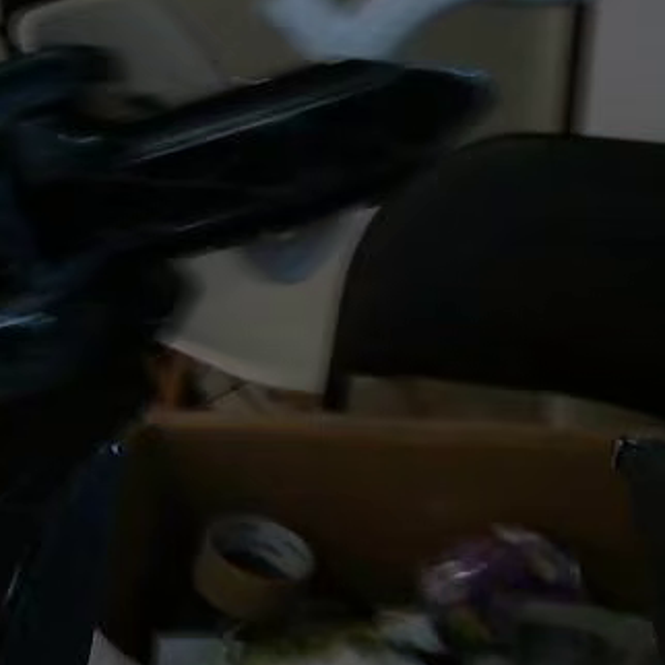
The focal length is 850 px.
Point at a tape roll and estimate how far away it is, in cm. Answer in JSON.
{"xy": [252, 564], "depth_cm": 48.8}
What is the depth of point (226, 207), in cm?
13.7
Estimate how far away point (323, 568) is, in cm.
51.6
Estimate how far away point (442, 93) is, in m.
0.133
